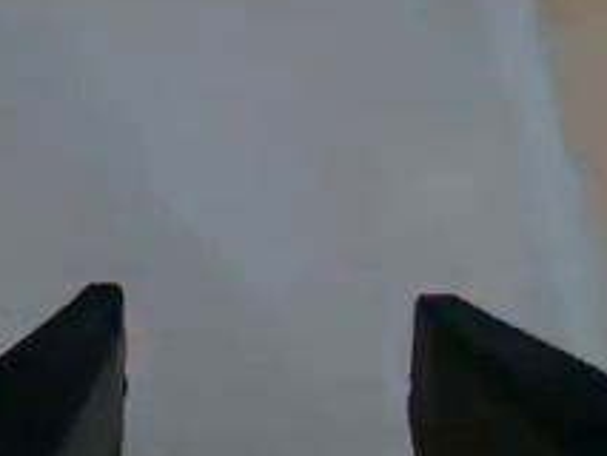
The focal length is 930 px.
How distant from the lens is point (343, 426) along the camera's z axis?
19.3 cm

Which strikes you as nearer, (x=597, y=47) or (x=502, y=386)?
(x=502, y=386)

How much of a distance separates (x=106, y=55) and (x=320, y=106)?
56 mm

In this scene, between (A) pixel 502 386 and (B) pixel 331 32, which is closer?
(A) pixel 502 386

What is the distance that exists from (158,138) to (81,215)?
0.090 feet

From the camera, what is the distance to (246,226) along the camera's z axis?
212 mm

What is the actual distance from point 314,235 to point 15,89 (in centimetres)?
8.3

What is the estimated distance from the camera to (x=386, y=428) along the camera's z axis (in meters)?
0.19

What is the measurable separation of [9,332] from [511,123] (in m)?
0.13

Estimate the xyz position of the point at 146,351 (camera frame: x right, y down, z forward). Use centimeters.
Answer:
(-3.4, 2.6, 19.5)

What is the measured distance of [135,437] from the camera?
187 mm

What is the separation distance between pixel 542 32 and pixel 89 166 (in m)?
0.12

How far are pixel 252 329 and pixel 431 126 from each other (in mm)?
68

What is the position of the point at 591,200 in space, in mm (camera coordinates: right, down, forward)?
(65, -7, 224)

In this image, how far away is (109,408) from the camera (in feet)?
0.28

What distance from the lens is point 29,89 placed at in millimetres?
222

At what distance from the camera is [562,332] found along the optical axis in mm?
208

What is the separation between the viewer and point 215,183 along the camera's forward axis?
0.22 m

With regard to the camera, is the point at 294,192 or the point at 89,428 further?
the point at 294,192

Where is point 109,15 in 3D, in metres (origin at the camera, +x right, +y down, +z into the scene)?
(-0.051, -0.056, 0.236)

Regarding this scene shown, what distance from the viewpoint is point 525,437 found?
77 mm
